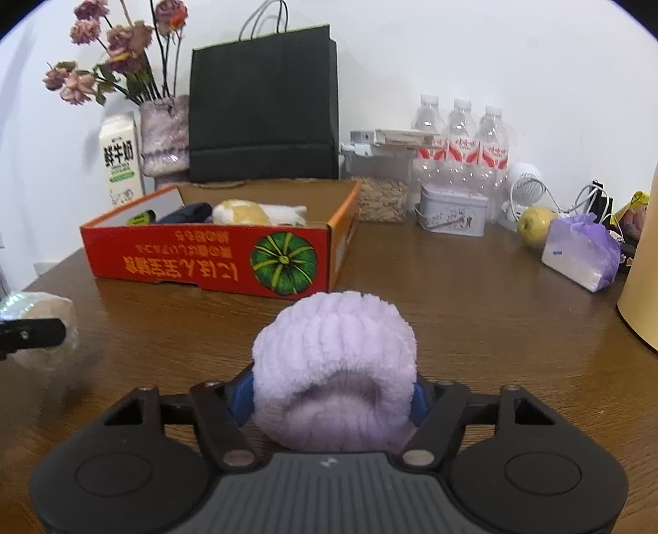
Input: The point at 339,418 or the point at 132,383: which one is nearer the camera? Tell me briefly.
Output: The point at 339,418, I think.
Input: What is the distance between the camera and the point at 128,72, in mm? Tell me briefly.
Output: Depth: 322 millimeters.
Input: Compute the depth of the point at 332,44 in camera coordinates. Report lengths in mm. Answer in a sentence.
Output: It's about 363 millimeters away.
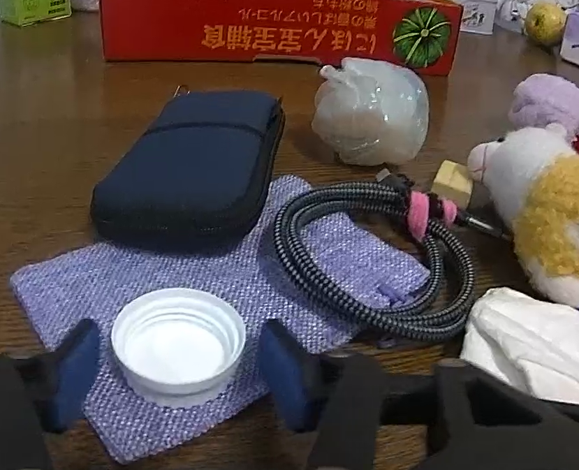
Input: The point at 367,72 or the point at 452,243: which one is nearer the camera? Tell me briefly.
Output: The point at 452,243, I think.
Input: What is the distance between the camera and the point at 462,91, in mm? Tell me briefly.
Output: Depth: 445 millimeters.
Input: Compute the depth of the point at 396,221 in camera coordinates. Report lengths in mm. Answer in a sentence.
Output: It's about 252 millimeters away.
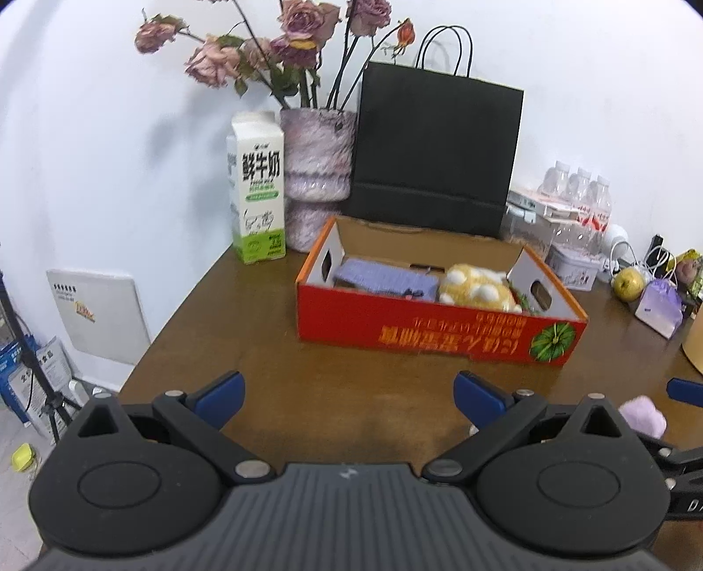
Input: The point at 573,303 or the point at 598,206: which one is nearer the camera? Tell me briefly.
Output: The point at 573,303, I think.
Input: What is the distance between the camera and the point at 100,106, in mm? Tell me briefly.
Output: Depth: 500 millimeters.
Input: Compute the depth of the point at 570,355 in camera coordinates. Report lengths in mm. Answer in a sentence.
Output: It's about 323 millimeters away.
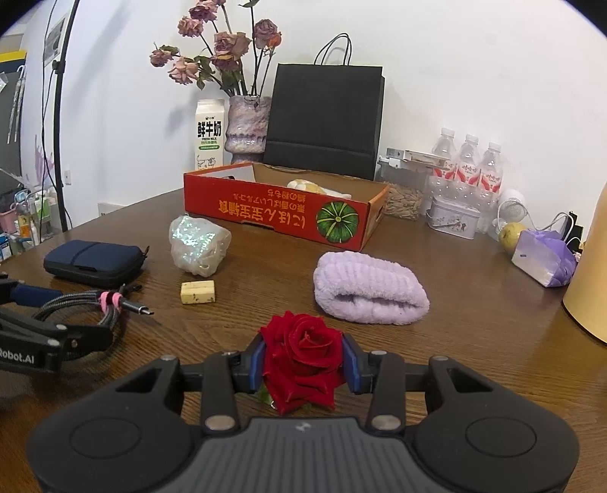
Input: The point at 71,341 or the point at 108,289: which one is nearer the camera? Tell me briefly.
Output: The point at 71,341, I think.
Input: What is the distance between the camera and the point at 279,199, in mm? Tell me briefly.
Output: Depth: 389 millimeters.
Input: Compute the depth of the point at 194,294 in camera coordinates. Report lengths in mm. Answer in a sentence.
Output: It's about 236 millimeters away.
